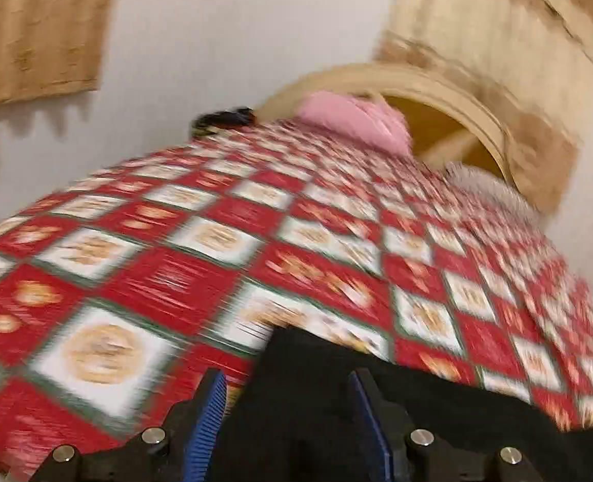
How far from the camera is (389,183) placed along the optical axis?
85.8 cm

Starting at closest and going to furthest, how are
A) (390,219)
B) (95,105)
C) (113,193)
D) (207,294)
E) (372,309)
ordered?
(207,294), (372,309), (113,193), (390,219), (95,105)

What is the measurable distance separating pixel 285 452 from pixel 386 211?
20.34 inches

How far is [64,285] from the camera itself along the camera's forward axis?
0.21m

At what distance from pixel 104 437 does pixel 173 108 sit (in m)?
1.98

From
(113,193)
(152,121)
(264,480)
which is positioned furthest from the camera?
(152,121)

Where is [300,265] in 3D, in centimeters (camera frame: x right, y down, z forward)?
(0.5, 2.6, 33.9)

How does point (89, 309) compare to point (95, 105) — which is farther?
point (95, 105)

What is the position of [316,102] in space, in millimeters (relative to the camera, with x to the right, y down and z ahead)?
(101, -679, 1428)

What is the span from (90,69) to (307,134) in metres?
0.96

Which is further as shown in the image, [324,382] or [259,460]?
[324,382]

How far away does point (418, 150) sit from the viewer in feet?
5.72

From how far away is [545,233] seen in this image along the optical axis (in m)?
1.70

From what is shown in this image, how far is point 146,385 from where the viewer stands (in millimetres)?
165

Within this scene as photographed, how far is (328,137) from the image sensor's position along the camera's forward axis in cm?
136.4

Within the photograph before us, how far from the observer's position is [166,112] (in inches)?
66.11

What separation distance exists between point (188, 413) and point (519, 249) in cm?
94.3

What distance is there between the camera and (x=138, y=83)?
4.411ft

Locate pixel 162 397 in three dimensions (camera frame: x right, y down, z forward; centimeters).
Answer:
(-8.2, 9.2, 16.2)

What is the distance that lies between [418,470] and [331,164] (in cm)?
86.0

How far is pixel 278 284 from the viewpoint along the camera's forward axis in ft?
0.97

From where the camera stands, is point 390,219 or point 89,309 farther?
point 390,219

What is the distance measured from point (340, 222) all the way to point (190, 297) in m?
0.29
